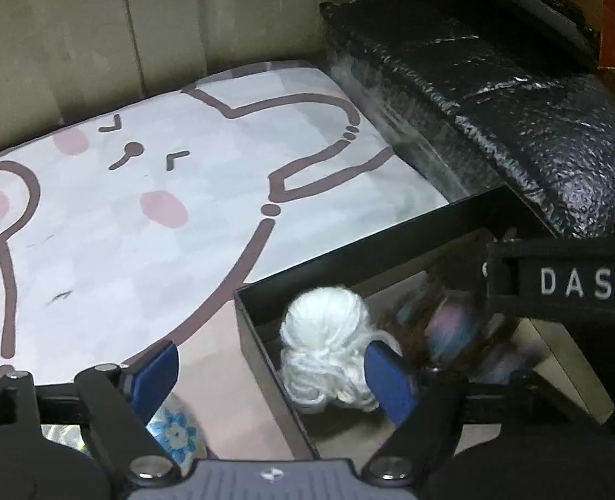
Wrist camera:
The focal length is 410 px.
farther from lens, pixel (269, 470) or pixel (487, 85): pixel (487, 85)
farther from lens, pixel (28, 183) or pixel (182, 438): pixel (28, 183)
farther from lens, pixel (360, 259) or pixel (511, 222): pixel (511, 222)
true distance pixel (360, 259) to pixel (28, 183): 29.7 cm
